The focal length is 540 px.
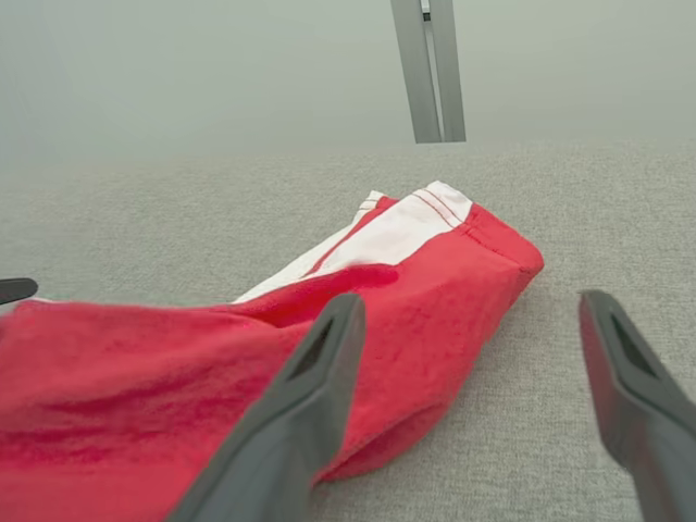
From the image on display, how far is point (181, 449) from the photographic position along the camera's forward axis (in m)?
0.194

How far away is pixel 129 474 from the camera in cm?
18.9

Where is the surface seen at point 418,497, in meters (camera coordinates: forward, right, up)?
(0.194, 0.025, -0.086)

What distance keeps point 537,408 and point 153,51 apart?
84.8 centimetres

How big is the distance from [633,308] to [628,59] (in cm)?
53.3

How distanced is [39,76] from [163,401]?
3.147 ft

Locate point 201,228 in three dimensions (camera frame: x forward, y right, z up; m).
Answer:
(0.397, -0.098, 0.022)

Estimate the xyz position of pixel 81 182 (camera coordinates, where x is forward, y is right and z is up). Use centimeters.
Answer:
(55.0, -24.3, 7.3)

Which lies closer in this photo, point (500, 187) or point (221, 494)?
point (221, 494)

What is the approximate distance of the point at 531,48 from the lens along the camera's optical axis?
0.669 meters

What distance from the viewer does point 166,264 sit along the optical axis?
364 mm

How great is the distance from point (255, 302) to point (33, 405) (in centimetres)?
7.9

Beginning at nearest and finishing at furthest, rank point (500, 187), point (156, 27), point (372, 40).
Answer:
point (500, 187) < point (372, 40) < point (156, 27)

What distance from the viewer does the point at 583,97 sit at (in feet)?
2.229

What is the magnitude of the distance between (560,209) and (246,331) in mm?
210

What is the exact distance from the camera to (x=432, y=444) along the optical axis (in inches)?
8.19

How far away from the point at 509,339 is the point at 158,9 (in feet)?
2.596

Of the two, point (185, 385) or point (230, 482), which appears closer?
point (230, 482)

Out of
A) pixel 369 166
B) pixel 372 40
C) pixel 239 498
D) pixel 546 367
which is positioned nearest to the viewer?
pixel 239 498

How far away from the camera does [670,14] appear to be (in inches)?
23.10

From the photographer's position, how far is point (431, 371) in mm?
198

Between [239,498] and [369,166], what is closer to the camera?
[239,498]

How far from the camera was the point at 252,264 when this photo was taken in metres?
0.340
